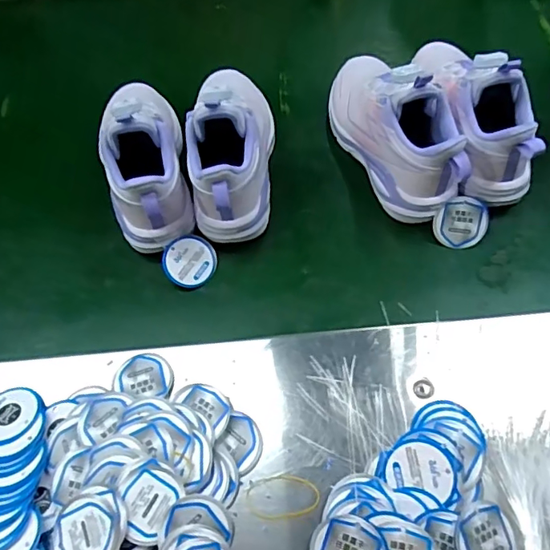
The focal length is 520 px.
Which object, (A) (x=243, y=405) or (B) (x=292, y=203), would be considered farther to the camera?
(B) (x=292, y=203)

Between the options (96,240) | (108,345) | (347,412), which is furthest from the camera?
(96,240)

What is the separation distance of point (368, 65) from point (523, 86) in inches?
6.14

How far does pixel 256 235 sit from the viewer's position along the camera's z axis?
50.7 cm

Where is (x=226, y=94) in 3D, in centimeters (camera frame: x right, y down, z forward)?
(-4.4, -16.4, 46.7)

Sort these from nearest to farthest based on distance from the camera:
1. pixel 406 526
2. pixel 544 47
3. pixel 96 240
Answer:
pixel 406 526 → pixel 96 240 → pixel 544 47

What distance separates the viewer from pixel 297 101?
0.597 metres

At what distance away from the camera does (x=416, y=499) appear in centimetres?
35.1

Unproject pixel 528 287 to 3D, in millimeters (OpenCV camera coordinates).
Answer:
(230, 11, 468)

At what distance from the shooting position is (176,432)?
15.16 inches

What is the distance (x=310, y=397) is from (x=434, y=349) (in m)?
0.109

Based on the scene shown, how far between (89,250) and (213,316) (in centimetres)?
14.8

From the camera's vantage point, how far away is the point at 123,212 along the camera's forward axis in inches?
19.10

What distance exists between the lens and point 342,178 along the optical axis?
1.777ft

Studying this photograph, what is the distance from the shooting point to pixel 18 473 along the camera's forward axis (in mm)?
376

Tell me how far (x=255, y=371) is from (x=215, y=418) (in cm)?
5.0

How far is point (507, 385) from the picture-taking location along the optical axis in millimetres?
405

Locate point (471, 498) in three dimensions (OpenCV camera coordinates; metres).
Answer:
(0.135, 0.154, 0.355)

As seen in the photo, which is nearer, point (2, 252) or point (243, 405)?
point (243, 405)

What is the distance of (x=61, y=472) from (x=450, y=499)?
27.8 cm

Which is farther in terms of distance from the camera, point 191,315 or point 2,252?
point 2,252

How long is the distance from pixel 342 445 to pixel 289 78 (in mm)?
431

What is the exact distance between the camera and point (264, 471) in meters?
0.380
